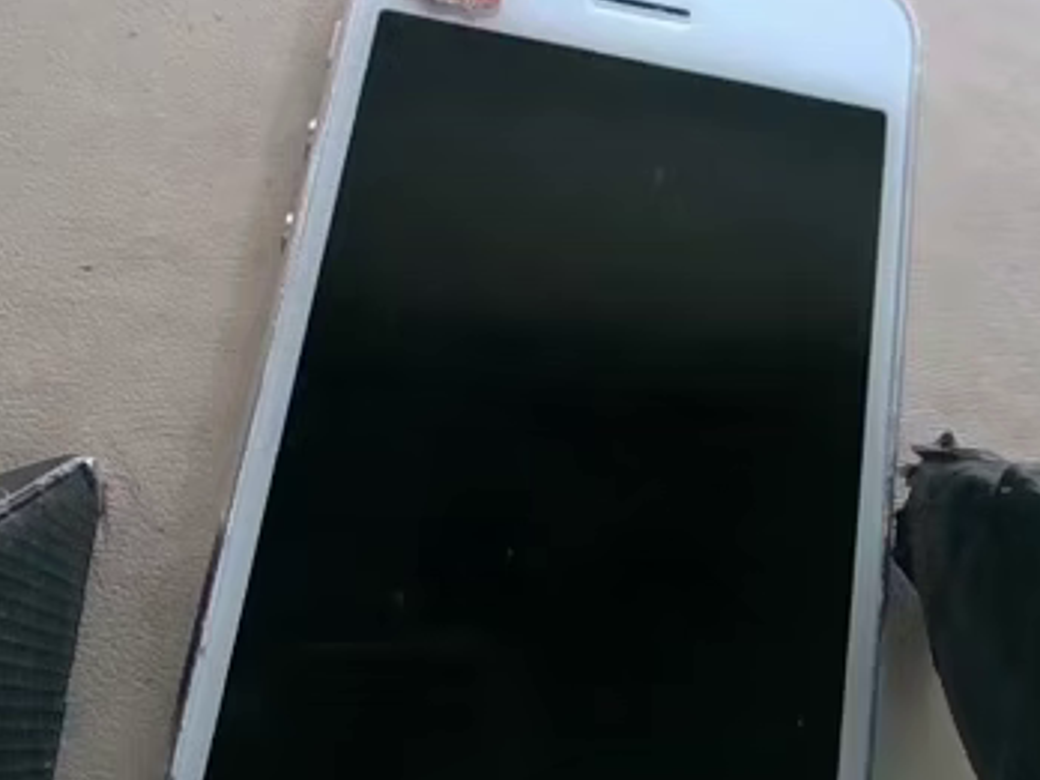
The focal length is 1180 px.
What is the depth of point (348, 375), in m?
0.11
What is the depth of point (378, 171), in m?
0.11
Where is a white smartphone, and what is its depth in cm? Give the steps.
Pixel: (569, 527)
Opposite edges: (232, 500), (882, 550)
Span in pixels = sqrt((882 - 232)^2 + (550 - 500)^2) = 652 px
Real span: about 5.7 cm
Depth = focal length * real span / span in pixels = 1180 * 5.7 / 652 = 10.3 cm
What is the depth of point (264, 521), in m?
0.10
